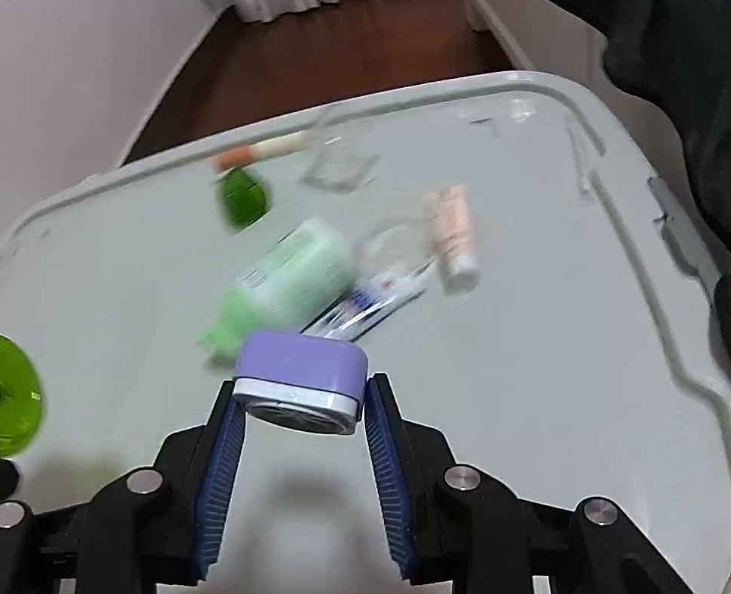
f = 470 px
viewer distance to the point at (373, 130) ... 361 mm
distant one of the point at (348, 368), the point at (140, 40) ... the point at (140, 40)
depth at the point at (323, 567) ... 183 mm
the point at (649, 183) depth ... 256 mm
